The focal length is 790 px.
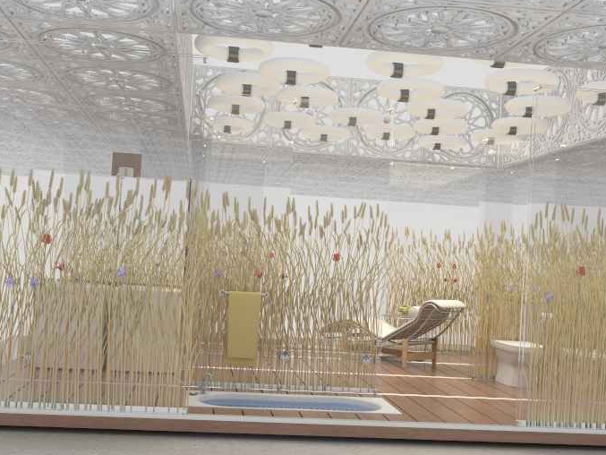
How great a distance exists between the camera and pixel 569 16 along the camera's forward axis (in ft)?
16.6

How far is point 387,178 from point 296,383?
201 cm

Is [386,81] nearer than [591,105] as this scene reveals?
No

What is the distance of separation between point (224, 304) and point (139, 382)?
4.87 feet

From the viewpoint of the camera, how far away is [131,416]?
5647 millimetres

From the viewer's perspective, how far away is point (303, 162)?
712 centimetres

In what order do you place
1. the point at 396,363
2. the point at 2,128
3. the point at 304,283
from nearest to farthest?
the point at 2,128, the point at 304,283, the point at 396,363

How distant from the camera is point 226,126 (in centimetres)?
704

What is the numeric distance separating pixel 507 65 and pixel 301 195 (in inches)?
85.3

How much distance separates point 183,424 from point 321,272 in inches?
79.8

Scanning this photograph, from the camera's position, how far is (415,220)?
11.1 m

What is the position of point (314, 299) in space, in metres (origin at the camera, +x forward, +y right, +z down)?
(7.09, 0.10, 0.65)

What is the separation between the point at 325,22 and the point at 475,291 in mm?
4181

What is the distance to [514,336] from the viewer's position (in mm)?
8608

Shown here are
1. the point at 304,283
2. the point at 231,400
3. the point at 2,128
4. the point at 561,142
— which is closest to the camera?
the point at 2,128

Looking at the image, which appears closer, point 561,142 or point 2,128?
point 2,128

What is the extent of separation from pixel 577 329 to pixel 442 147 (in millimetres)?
6432

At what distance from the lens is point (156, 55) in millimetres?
5743

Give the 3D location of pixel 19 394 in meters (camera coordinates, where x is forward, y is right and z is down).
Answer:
(5.53, -2.00, 1.18)

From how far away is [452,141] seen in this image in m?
11.6

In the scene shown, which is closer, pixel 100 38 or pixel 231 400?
pixel 100 38

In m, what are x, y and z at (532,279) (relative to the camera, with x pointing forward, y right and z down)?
(6.04, 1.74, 0.39)

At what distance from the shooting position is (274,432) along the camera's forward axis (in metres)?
5.77
